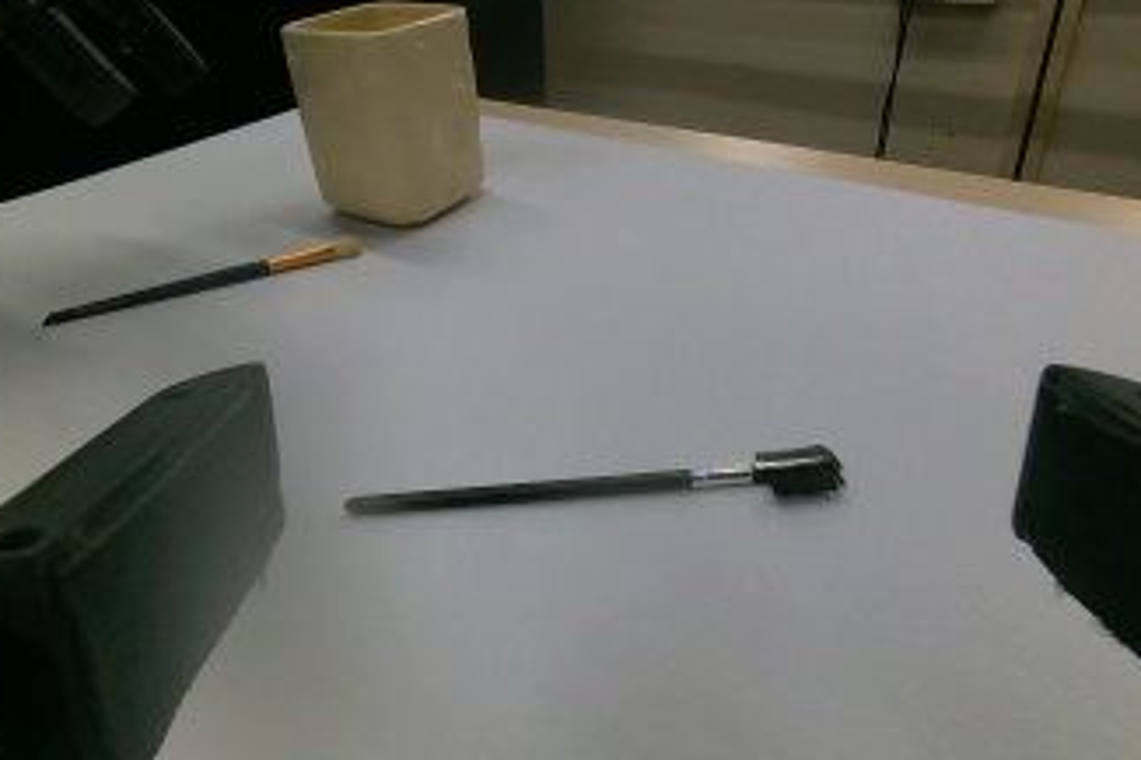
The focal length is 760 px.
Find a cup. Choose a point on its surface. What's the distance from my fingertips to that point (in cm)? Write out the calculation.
Where the fingertips would meet: at (636, 382), depth ≈ 11.2 cm
Cup: at (379, 57), depth ≈ 38.6 cm
Forward = object depth - fingertip depth = 38.6 - 11.2 = 27.4 cm
Right of the fingertips ≈ -10.9 cm
Down from the fingertips ≈ -14.9 cm
Straight-line distance = √(forward² + right² + down²) = √(27.4² + (-10.9)² + (-14.9)²) = 33.0 cm
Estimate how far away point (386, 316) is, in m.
0.359
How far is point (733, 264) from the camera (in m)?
0.381
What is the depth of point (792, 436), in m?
0.269
